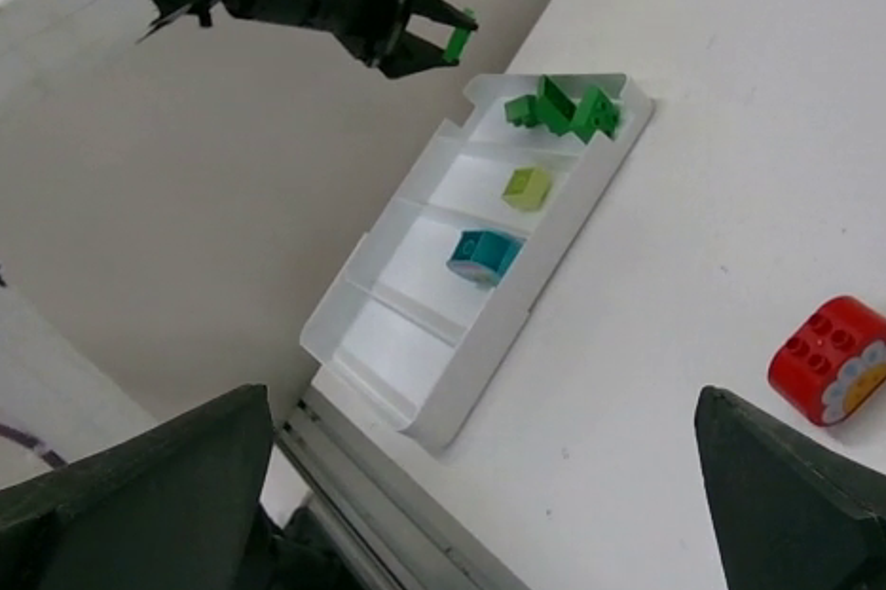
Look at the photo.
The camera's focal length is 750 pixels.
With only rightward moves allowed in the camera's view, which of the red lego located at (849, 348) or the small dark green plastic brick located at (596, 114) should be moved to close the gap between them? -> the small dark green plastic brick
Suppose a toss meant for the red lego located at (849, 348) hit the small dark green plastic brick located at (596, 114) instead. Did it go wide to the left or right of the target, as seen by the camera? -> left
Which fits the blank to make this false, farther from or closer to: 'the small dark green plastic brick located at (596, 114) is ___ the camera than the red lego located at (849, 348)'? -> closer to
